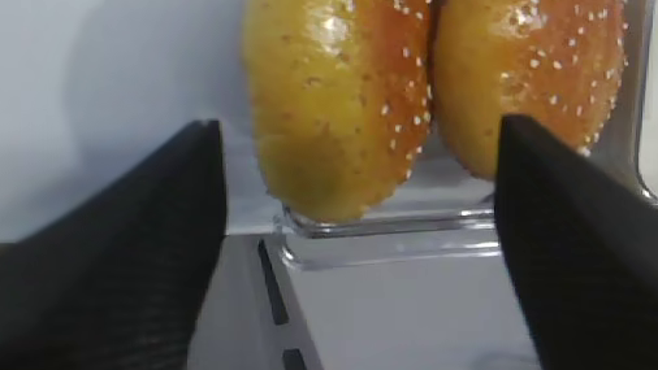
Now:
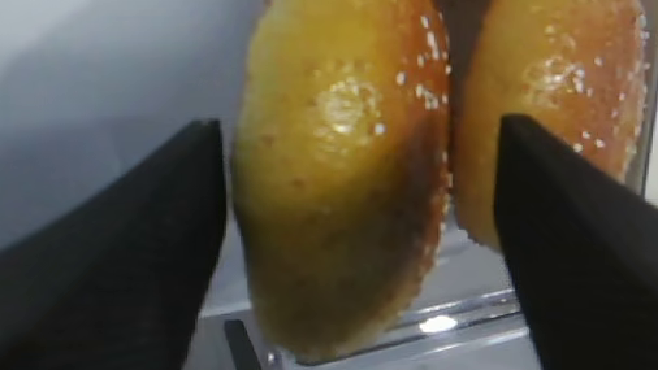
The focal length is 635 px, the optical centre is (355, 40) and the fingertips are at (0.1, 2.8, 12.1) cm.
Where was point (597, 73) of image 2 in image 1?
[553, 4]
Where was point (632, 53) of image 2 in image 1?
[596, 0]
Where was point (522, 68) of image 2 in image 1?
out of view
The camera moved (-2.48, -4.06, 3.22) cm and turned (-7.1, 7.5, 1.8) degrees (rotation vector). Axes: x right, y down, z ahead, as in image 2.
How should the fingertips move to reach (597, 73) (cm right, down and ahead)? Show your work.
In image 1: (553, 4)
Lens distortion: small
With the camera's turn undone = (553, 4) rotated by (7.1, -7.5, -1.8) degrees = (465, -78)
Disparity in y = -78 - 73 = -151 px
Pixels from centre = -78 - 40 = -118 px
Depth = (focal length · move down - pixels from centre · move ahead) / disparity = (635 · (-4.06) - (-118) · 3.22) / (-151) = (-2578.1 - (-379.96)) / (-151) = -2198.14 / (-151) = 14.6 cm
Right of the camera = (x - centre x) · depth / focal length = (597 - 355) · 14.6 / 635 = 5.6 cm
Down from the camera = (y - centre y) · depth / focal length = (73 - 40) · 14.6 / 635 = 0.8 cm
From the fingertips = (right, down, depth) - fingertips = (5.6, 0.8, 14.6) - (0.1, 2.8, 12.1) = (5.5, -2.0, 2.5) cm
Between the fingers? no
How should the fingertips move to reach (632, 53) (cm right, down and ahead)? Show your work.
In image 1: (596, 0)
Lens distortion: small
With the camera's turn undone = (596, 0) rotated by (7.1, -7.5, -1.8) degrees = (505, -83)
Disparity in y = -83 - 53 = -136 px
Pixels from centre = -83 - 40 = -123 px
Depth = (focal length · move down - pixels from centre · move ahead) / disparity = (635 · (-4.06) - (-123) · 3.22) / (-136) = (-2578.1 - (-396.06)) / (-136) = -2182.04 / (-136) = 16.0 cm
Right of the camera = (x - centre x) · depth / focal length = (632 - 355) · 16.0 / 635 = 7.0 cm
Down from the camera = (y - centre y) · depth / focal length = (53 - 40) · 16.0 / 635 = 0.3 cm
From the fingertips = (right, down, depth) - fingertips = (7.0, 0.3, 16.0) - (0.1, 2.8, 12.1) = (6.9, -2.5, 3.9) cm
Between the fingers? no
